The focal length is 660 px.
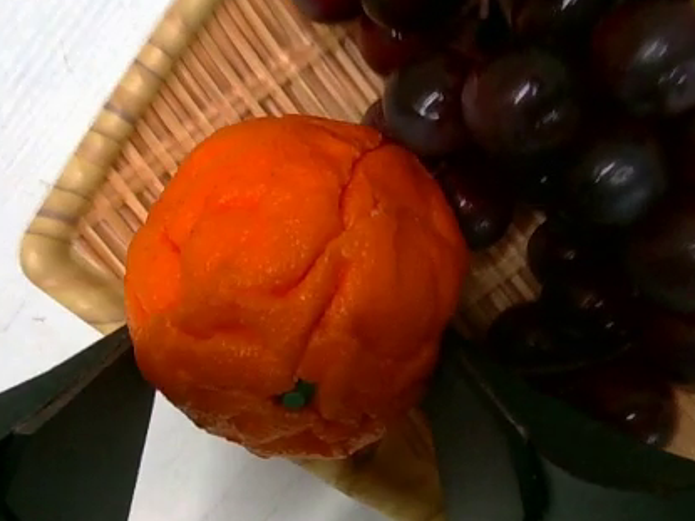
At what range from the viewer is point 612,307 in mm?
130

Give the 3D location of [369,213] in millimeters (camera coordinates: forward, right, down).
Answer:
(106, 3, -7)

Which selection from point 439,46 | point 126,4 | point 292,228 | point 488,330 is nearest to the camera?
point 292,228

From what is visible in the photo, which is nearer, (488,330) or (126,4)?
(488,330)

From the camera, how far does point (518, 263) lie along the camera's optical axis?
15.6cm

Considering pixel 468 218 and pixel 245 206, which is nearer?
pixel 245 206

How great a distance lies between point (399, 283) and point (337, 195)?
0.057 ft

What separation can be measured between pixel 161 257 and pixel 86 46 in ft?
0.362

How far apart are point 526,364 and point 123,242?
0.097 meters

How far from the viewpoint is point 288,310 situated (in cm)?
10.2

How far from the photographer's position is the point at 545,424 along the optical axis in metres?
0.089

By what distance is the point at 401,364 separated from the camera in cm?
11.2

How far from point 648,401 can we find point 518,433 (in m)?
0.054

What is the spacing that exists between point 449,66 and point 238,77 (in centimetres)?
6.6

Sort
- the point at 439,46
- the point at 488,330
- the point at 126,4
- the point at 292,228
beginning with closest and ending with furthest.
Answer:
1. the point at 292,228
2. the point at 439,46
3. the point at 488,330
4. the point at 126,4

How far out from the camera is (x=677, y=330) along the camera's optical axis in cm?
12.4

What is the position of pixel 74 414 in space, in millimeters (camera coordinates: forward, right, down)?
(99, -42, 24)

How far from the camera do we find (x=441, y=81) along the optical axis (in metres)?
0.117

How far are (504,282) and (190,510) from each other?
0.379 feet

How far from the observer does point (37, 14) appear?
0.188 metres

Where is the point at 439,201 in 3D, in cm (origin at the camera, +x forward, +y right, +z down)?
(11.9, 1.6, -1.0)

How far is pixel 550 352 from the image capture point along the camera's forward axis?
0.455 ft

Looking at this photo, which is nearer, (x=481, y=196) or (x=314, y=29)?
(x=481, y=196)
